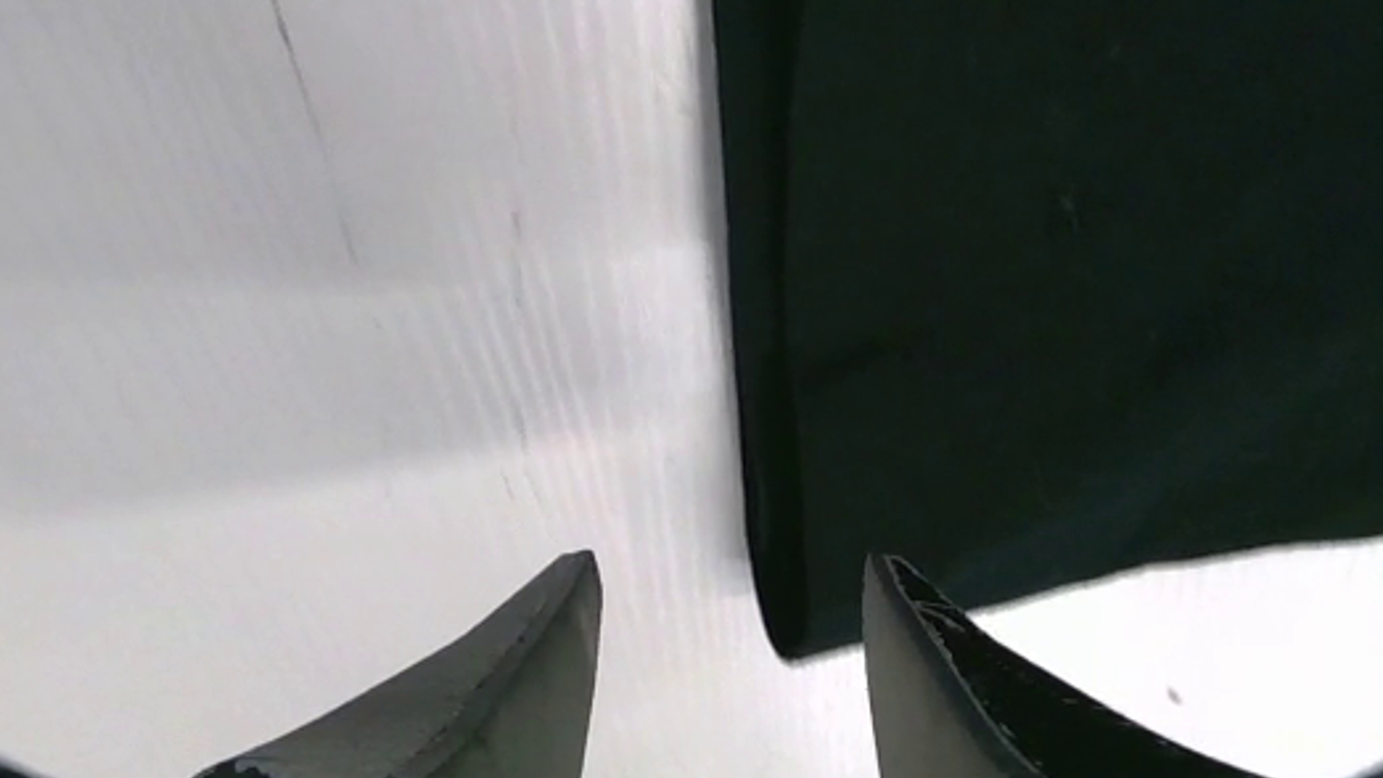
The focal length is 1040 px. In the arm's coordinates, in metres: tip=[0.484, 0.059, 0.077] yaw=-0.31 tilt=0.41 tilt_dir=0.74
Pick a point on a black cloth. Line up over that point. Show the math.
Black cloth: pixel (1151, 123)
Going straight down, the gripper lands at: (663, 384)
Offset right in the image ≈ 0.081 m
Offset up in the image ≈ 0.050 m
Image right, in the arm's axes = (cos(yaw), sin(yaw)) = (cos(-0.31), sin(-0.31)) = (0.952, -0.305)
Image up, in the arm's axes = (-sin(yaw), cos(yaw)) = (0.305, 0.952)
Move = offset right * image right + offset up * image up = 0.081 * (0.952, -0.305) + 0.050 * (0.305, 0.952) = (0.092, 0.023) m
Target = tip + move = (0.484, 0.059) + (0.092, 0.023) = (0.576, 0.082) m
Distance to move = sqrt(0.092^2 + 0.023^2) = 0.095 m
Lined up before moving (within 0.02 m)? 0.095 >= 0.02, so no
